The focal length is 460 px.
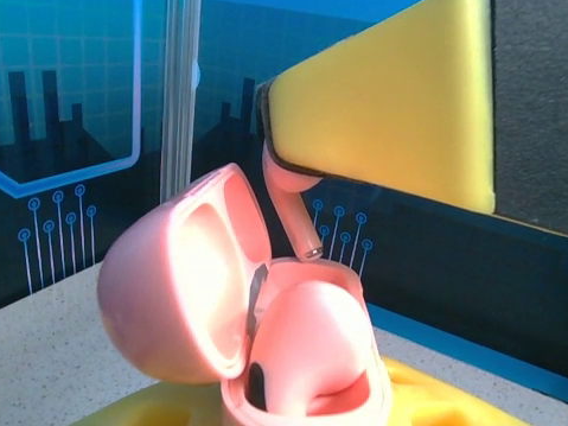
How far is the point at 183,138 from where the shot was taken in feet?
2.611

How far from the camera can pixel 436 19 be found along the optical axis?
0.214 feet

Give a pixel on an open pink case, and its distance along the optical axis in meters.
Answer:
(311, 407), 0.054 meters

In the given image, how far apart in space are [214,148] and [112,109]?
0.585ft

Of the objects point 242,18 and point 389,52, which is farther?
point 242,18

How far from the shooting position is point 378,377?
0.057 metres

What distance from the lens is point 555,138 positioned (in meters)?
0.068

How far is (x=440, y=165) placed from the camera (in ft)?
0.229

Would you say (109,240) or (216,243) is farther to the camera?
(109,240)

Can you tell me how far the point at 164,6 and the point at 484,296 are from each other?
646mm

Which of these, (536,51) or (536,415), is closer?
(536,51)

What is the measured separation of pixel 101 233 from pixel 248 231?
0.711 metres

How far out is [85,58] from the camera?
62.3 cm

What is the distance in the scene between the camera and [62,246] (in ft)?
2.212

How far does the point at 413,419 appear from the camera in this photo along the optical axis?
62 mm

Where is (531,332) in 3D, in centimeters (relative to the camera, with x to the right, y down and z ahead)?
(34.5, 16.7, 63.1)

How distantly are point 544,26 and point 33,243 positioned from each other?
68.5 cm

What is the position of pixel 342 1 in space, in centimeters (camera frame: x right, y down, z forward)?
(8.0, -28.8, 62.8)
